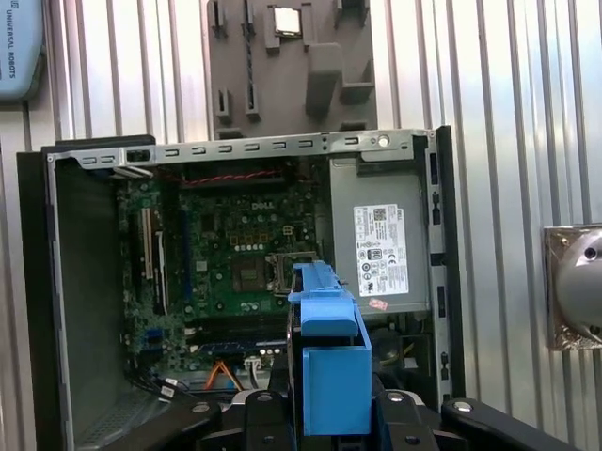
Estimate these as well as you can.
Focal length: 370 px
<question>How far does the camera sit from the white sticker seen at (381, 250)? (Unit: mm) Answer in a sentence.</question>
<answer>The distance between the lens and the white sticker seen at (381, 250) is 321 millimetres.</answer>
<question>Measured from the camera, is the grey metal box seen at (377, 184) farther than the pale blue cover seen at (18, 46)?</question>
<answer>no</answer>
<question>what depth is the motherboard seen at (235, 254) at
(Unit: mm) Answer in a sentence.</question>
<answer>In camera coordinates, the motherboard seen at (235, 254) has a depth of 462 millimetres.</answer>
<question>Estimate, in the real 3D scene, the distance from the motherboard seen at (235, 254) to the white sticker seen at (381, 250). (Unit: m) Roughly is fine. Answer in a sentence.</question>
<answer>The vector from the motherboard seen at (235, 254) to the white sticker seen at (381, 250) has a length of 0.21 metres.</answer>
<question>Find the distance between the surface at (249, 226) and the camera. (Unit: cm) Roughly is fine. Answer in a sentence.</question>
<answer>Along the camera's viewing axis, the surface at (249, 226) is 46 centimetres out.</answer>
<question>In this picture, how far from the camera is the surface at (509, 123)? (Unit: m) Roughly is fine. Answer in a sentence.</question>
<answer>The camera sees the surface at (509, 123) at a depth of 0.48 metres.</answer>
